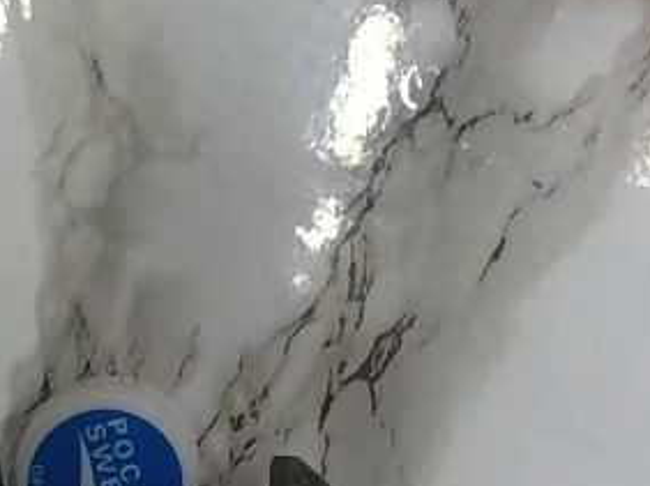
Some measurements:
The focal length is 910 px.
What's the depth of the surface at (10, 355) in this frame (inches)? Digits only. 5.8
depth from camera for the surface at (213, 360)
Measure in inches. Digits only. 6.1
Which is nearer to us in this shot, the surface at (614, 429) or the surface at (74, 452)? surface at (74, 452)
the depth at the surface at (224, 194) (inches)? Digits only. 6.1
